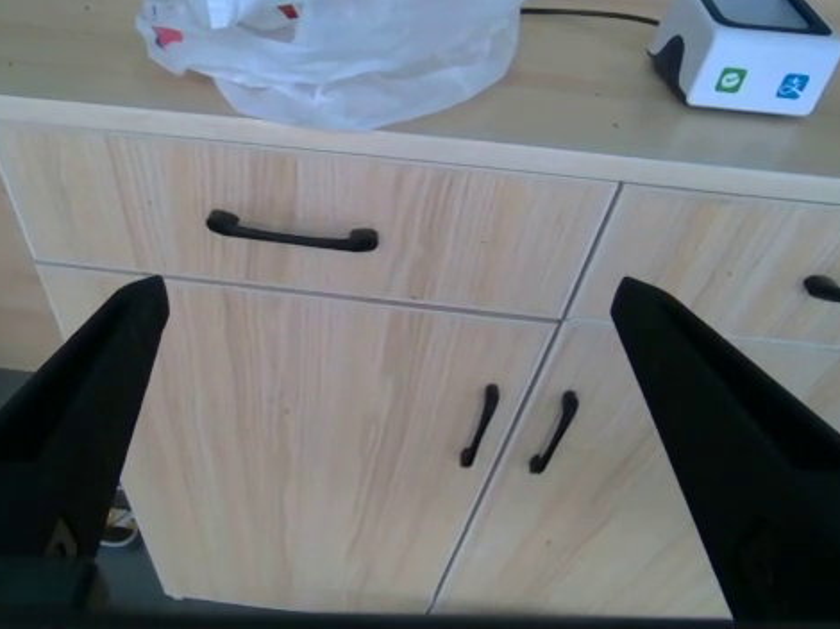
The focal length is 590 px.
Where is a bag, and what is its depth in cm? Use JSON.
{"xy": [335, 49], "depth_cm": 35.6}
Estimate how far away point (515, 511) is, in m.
0.72
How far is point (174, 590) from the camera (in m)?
1.00
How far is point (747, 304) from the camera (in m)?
0.47
